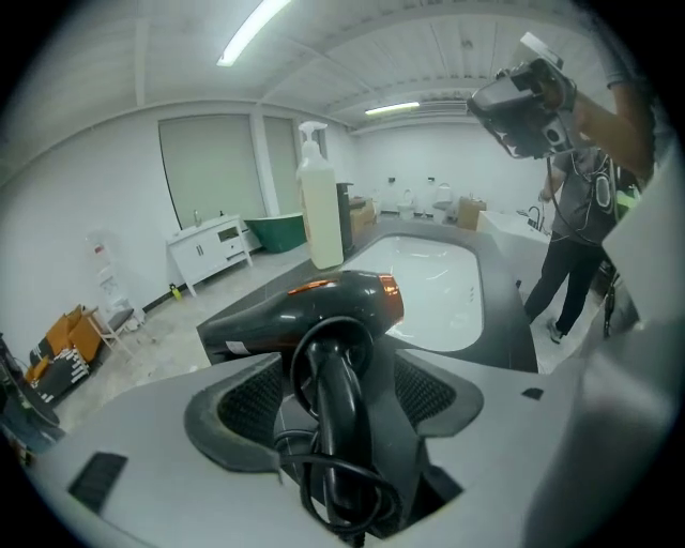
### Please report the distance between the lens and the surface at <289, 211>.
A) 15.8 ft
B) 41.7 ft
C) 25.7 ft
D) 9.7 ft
D) 9.7 ft

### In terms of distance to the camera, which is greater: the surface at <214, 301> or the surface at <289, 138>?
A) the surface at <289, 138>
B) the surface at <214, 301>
A) the surface at <289, 138>

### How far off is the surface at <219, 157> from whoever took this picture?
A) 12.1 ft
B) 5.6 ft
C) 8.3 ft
B) 5.6 ft

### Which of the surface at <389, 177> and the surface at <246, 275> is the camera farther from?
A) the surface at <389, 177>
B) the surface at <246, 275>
A) the surface at <389, 177>

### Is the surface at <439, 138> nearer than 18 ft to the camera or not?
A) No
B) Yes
B) Yes

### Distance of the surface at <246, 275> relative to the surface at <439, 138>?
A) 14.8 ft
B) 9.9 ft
A) 14.8 ft

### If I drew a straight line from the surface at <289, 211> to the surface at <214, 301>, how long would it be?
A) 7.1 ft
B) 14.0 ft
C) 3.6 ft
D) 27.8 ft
A) 7.1 ft

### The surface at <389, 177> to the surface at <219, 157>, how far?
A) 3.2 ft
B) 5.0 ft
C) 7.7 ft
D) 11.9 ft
D) 11.9 ft

